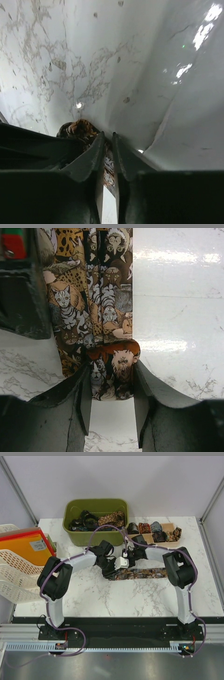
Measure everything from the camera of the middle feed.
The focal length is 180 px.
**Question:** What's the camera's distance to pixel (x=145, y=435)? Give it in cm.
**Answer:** 8.9 cm

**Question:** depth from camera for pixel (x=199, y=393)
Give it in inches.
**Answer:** 6.9 in

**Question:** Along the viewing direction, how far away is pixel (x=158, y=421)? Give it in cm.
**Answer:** 6.1 cm

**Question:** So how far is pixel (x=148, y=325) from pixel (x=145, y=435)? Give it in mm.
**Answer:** 92 mm

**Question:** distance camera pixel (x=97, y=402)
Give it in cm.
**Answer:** 17.2 cm

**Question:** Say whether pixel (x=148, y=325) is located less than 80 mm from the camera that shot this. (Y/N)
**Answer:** N

